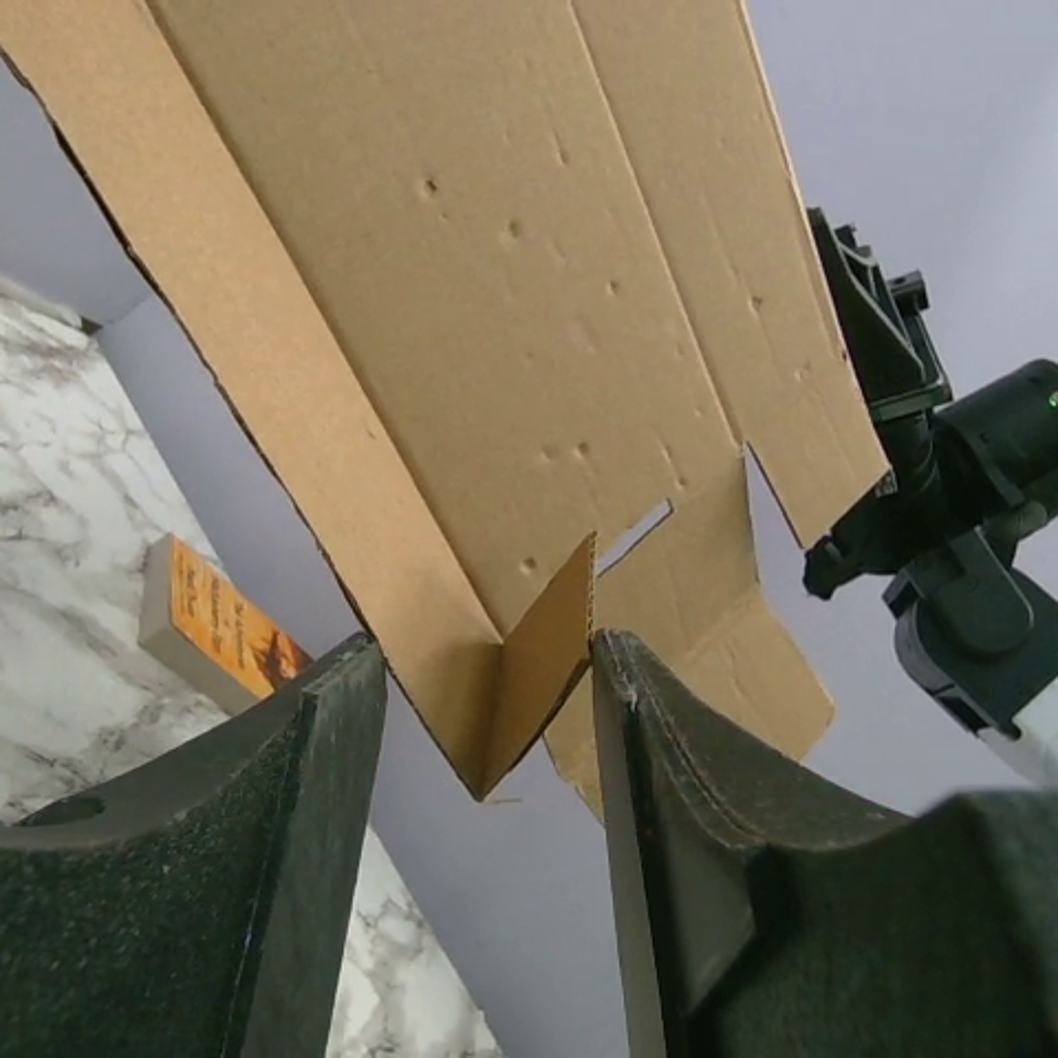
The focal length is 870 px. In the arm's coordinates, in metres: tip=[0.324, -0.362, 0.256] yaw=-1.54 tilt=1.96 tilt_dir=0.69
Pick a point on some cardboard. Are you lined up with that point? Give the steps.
Cardboard: pixel (479, 252)
Going straight down, the gripper lands at: (420, 692)
Offset right in the image ≈ -0.062 m (measured parallel to the ground, though from here the point appears right of the landing spot)
Offset up in the image ≈ 0.037 m
Image right, in the arm's axes = (cos(yaw), sin(yaw)) = (cos(-1.54), sin(-1.54)) = (0.031, -1.000)
Image up, in the arm's axes = (-sin(yaw), cos(yaw)) = (1.000, 0.031)
Move = offset right × image right + offset up × image up = -0.062 × (0.031, -1.000) + 0.037 × (1.000, 0.031) = (0.035, 0.063) m
New position = tip + move = (0.324, -0.362) + (0.035, 0.063) = (0.359, -0.299) m
Length of the move = √(0.035² + 0.063²) = 0.072 m
Lined up (within 0.02 m)? 0.072 ≥ 0.02, so no
